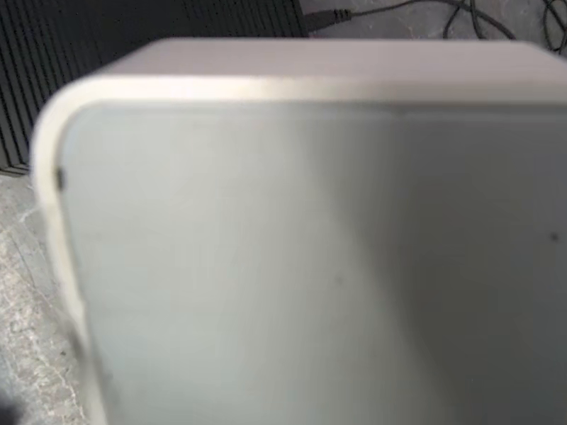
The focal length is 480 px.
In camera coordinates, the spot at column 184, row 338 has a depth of 2.4 inches.
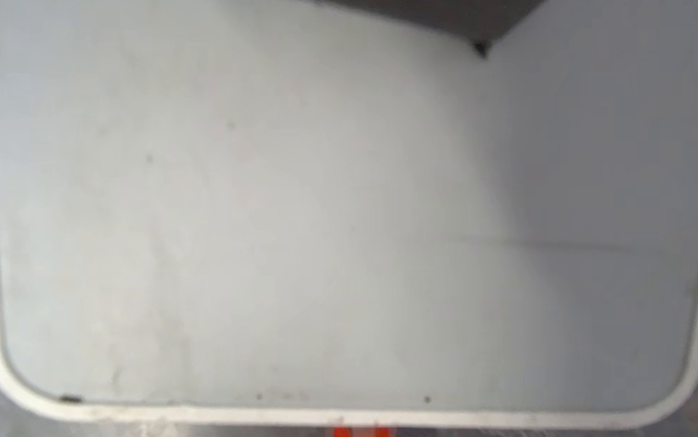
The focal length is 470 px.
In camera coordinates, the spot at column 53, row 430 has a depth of 3.4 inches.
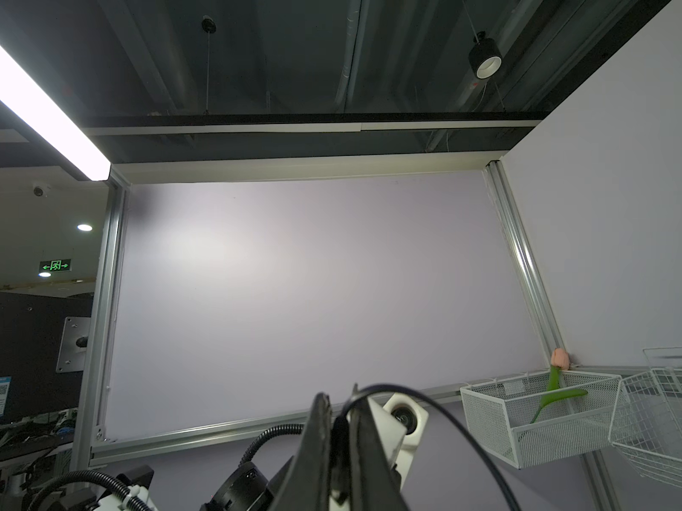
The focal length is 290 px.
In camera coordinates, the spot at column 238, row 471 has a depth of 10.1 inches.
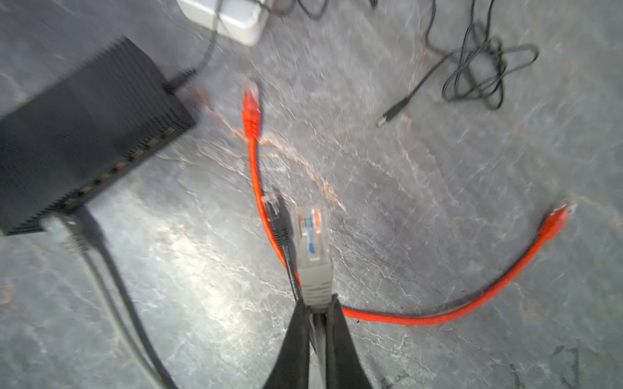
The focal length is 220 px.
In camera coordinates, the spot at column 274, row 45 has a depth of 7.9 inches.
